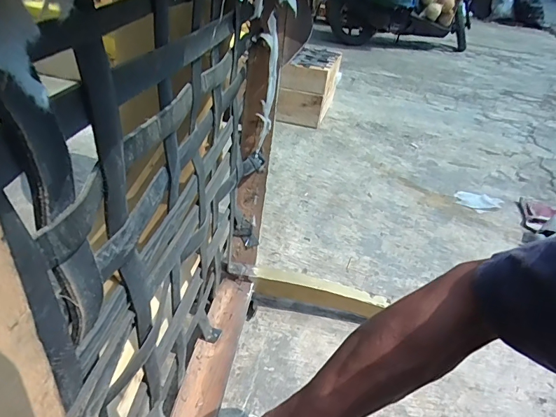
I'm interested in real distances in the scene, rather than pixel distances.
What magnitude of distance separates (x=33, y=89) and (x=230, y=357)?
1.918 feet

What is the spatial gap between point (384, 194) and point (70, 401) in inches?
42.96

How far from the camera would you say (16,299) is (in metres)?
0.17

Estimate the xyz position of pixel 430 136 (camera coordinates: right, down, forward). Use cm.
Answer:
(64.6, -30.5, 165.3)

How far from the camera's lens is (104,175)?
275 millimetres

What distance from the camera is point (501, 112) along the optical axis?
2103 mm

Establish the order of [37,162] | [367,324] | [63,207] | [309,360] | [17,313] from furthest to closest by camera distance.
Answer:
[309,360] > [367,324] > [63,207] > [37,162] > [17,313]

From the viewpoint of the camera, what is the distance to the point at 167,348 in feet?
1.54

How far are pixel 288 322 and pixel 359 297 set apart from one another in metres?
0.15

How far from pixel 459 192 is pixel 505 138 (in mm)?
678

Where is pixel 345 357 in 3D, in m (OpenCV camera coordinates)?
(0.063, 0.139, 0.362)

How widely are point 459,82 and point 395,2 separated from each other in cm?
64.9

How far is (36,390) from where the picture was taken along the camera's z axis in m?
0.20

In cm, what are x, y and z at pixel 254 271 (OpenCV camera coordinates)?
(-4.7, 12.6, 78.0)

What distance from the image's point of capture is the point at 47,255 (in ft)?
0.73

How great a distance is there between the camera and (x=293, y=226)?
104.8 cm

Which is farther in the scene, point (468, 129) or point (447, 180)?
point (468, 129)

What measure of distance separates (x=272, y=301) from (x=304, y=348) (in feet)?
0.40

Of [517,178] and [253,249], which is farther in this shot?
[517,178]

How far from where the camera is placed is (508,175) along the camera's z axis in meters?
1.42

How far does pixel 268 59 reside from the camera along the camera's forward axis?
711 millimetres

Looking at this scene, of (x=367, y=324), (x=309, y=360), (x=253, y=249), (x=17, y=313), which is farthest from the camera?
(x=253, y=249)
